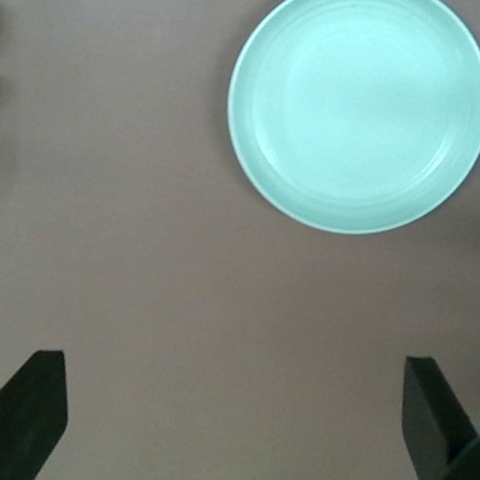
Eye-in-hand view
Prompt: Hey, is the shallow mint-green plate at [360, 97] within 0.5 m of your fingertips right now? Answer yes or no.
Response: Yes.

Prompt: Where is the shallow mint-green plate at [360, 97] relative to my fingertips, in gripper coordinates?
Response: Right 0.081 m, up 0.095 m and forward 0.304 m.

